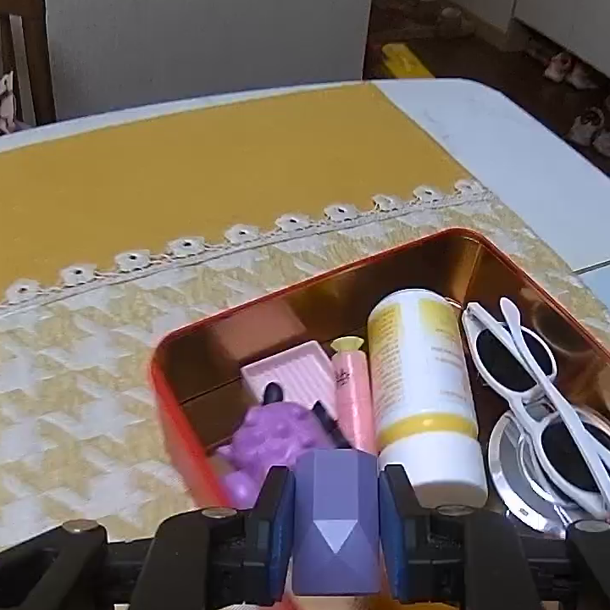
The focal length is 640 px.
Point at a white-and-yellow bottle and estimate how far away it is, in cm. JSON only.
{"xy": [422, 394], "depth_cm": 26.5}
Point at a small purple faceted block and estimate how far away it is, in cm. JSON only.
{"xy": [335, 525], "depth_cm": 13.5}
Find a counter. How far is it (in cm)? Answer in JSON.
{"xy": [511, 131], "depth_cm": 53.4}
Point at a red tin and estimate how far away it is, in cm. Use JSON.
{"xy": [172, 419], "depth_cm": 23.5}
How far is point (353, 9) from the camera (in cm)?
123.8
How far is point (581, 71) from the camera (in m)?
2.249
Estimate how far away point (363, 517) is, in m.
0.137
